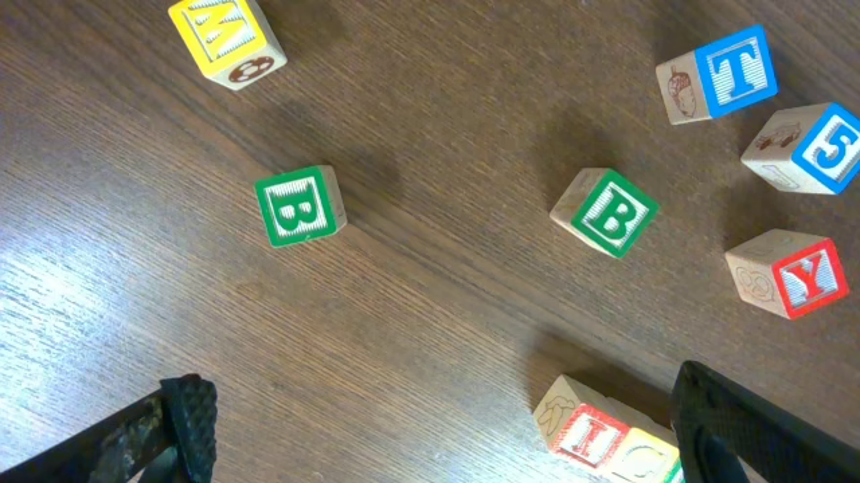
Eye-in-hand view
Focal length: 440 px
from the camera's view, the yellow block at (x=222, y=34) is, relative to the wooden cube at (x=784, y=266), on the left.
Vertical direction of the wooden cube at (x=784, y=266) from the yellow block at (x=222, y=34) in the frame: down
